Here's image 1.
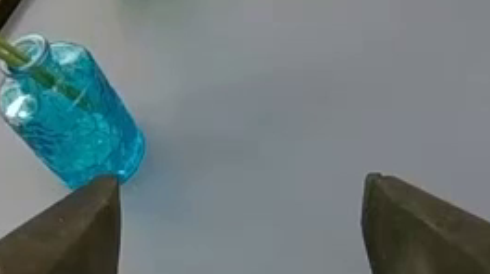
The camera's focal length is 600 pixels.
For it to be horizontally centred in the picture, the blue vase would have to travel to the right.
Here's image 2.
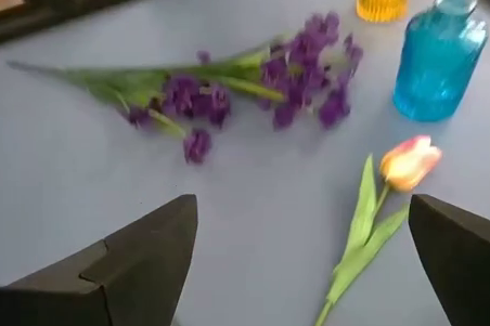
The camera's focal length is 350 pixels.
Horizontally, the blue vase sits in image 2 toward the right.
